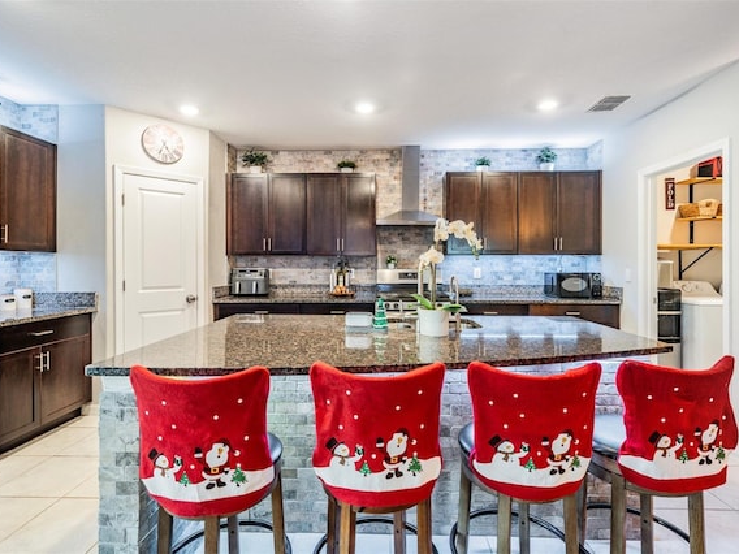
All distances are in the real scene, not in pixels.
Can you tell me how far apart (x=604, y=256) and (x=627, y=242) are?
19.4 inches

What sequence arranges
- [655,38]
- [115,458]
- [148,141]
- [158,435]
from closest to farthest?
[158,435]
[115,458]
[655,38]
[148,141]

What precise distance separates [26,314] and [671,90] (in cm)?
519

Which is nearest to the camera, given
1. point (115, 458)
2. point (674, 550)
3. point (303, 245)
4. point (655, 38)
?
point (115, 458)

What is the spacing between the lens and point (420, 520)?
1.28 m

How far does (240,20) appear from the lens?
90.4 inches

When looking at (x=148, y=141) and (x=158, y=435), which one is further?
(x=148, y=141)

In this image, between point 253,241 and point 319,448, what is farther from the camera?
point 253,241

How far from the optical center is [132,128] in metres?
3.66

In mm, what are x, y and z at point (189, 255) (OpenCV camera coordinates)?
(-1751, -208, 4029)

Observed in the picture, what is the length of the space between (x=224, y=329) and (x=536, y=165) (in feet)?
13.2

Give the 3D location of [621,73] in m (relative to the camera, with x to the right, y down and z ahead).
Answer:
(1.78, -1.44, 2.88)

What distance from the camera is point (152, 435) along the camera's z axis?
1206mm

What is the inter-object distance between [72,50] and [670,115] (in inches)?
174

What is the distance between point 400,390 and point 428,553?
57 centimetres

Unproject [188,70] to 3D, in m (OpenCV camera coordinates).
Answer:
(-1.26, -1.43, 2.88)

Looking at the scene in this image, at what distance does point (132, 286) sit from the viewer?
12.1ft

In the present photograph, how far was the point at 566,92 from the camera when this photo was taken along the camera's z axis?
322cm

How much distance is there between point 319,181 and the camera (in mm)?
4521

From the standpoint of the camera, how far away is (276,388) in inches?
72.8

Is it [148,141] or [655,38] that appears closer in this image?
[655,38]

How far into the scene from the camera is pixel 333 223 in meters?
4.53

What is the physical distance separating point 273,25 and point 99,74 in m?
1.50
